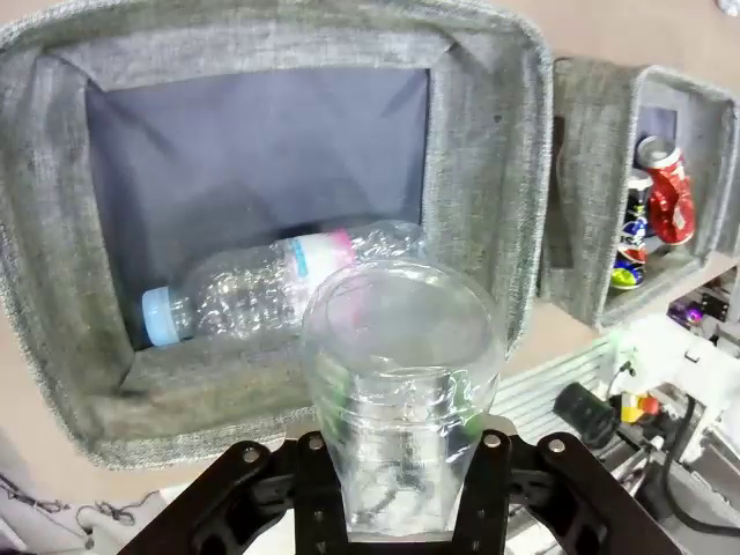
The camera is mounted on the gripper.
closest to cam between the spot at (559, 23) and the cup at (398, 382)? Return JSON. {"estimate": "cup at (398, 382)"}
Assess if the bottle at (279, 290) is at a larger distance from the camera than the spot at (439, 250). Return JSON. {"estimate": false}
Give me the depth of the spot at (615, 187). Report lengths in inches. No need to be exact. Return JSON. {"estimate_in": 10}
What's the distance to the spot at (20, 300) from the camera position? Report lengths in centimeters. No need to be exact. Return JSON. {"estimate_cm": 14}
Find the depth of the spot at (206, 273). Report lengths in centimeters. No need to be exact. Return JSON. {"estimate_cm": 21}
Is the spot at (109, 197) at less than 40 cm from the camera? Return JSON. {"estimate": true}
